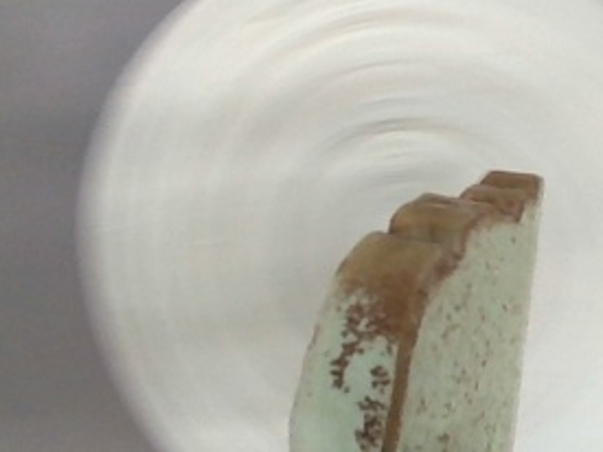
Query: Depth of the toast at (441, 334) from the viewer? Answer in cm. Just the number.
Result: 15.3
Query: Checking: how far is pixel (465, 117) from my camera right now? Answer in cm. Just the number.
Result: 37.6
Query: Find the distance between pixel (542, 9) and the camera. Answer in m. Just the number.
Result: 0.340
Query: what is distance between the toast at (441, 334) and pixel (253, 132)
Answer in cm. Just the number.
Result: 26.7
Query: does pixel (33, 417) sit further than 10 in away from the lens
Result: yes
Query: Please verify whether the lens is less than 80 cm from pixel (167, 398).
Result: yes
